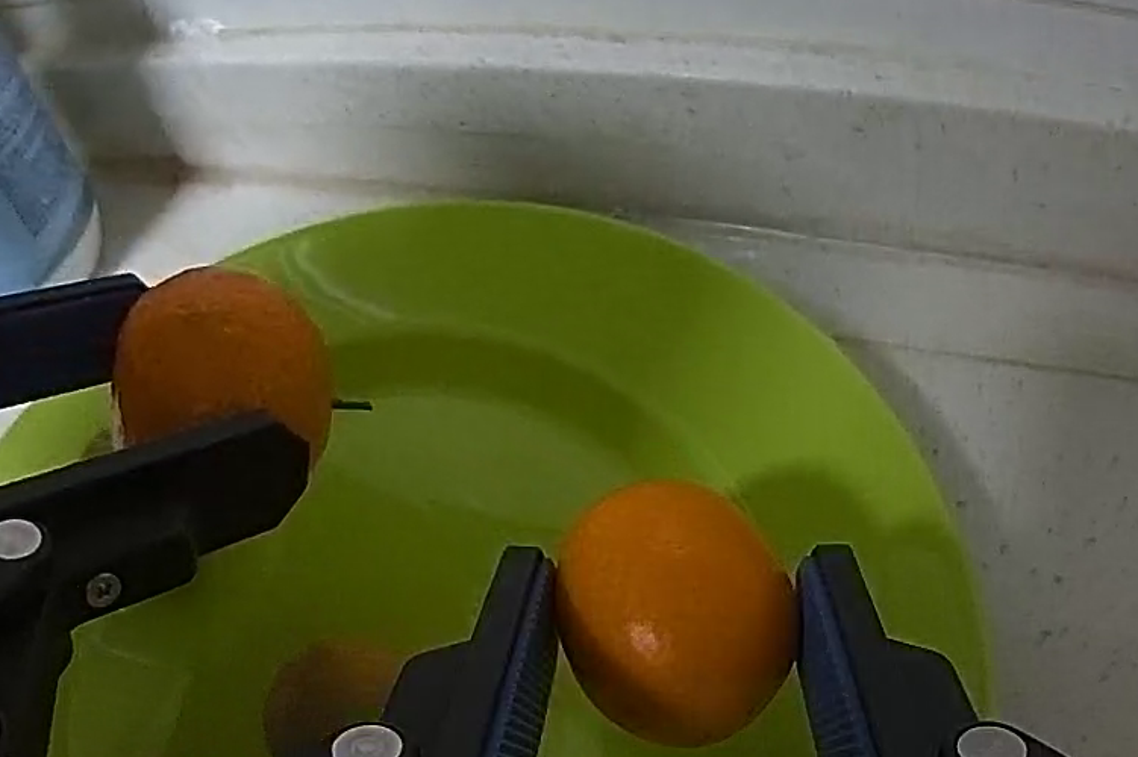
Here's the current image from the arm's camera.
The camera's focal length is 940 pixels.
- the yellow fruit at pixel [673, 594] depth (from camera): 0.108 meters.
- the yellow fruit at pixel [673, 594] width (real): 0.029 meters.
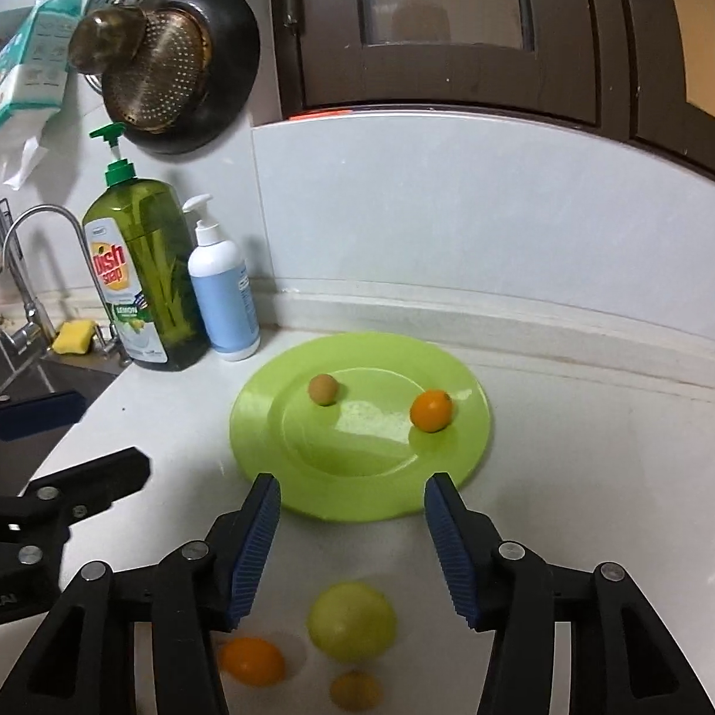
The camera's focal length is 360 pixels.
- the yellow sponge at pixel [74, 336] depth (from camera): 0.484 meters.
